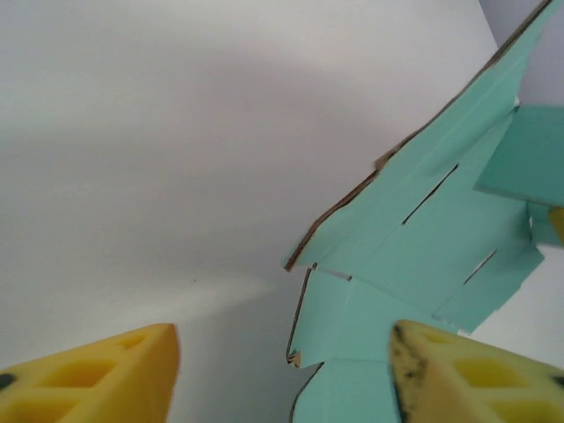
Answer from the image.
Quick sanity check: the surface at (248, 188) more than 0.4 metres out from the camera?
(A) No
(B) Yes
A
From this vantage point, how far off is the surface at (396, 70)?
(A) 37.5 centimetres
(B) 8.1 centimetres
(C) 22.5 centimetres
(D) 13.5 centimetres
A
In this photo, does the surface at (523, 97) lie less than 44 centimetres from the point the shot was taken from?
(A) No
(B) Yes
A
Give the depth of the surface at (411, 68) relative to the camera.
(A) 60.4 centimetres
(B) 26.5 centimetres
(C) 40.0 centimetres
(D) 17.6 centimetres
C
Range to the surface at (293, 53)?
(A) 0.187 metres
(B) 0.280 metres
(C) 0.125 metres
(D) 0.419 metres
B
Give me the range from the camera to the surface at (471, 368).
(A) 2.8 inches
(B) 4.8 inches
A
